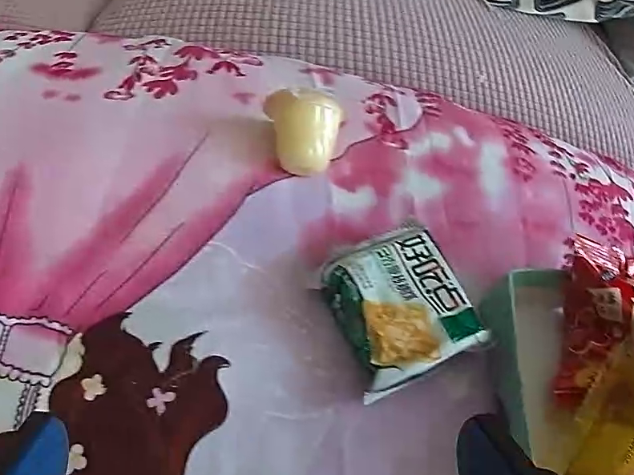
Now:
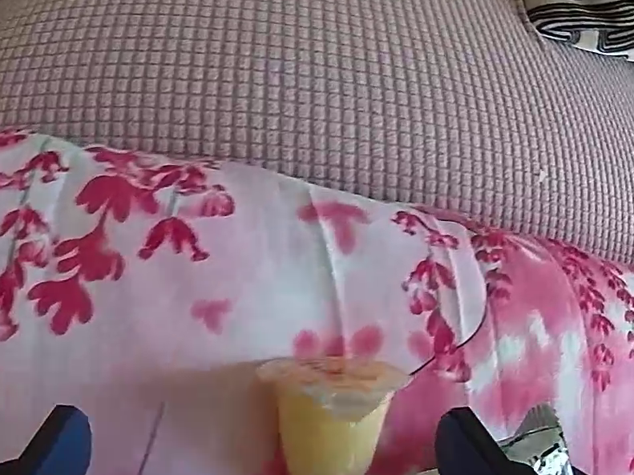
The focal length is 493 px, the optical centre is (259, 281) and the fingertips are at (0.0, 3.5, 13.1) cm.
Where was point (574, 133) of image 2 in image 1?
[517, 61]
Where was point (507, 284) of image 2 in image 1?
[438, 112]
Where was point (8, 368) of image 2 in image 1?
[123, 111]
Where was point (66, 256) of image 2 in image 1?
[166, 72]
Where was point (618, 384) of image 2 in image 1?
[540, 185]
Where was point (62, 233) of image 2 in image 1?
[165, 64]
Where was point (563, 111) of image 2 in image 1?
[508, 49]
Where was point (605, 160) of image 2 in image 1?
[546, 78]
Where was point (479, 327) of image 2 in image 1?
[414, 125]
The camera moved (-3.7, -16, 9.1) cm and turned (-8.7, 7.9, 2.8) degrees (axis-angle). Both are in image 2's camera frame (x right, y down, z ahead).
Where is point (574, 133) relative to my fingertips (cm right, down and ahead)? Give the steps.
Same point in image 1: (517, 61)
Lens distortion: too large to triangulate
Depth by eye ≈ 24.4 cm
Right of the camera ≈ 19.0 cm
Down from the camera ≈ -9.0 cm
From the fingertips = (right, down, depth) − fingertips = (19.0, -9.0, 24.4) − (0.0, 3.5, 13.1) = (19.0, -12.5, 11.3) cm
Between the fingers? no
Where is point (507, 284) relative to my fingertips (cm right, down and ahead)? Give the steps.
Same point in image 1: (438, 112)
Lens distortion: too large to triangulate
Depth by eye ≈ 19.5 cm
Right of the camera ≈ 10.8 cm
Down from the camera ≈ 0.1 cm
From the fingertips = (right, down, depth) − fingertips = (10.8, 0.1, 19.5) − (0.0, 3.5, 13.1) = (10.8, -3.4, 6.4) cm
Between the fingers? no
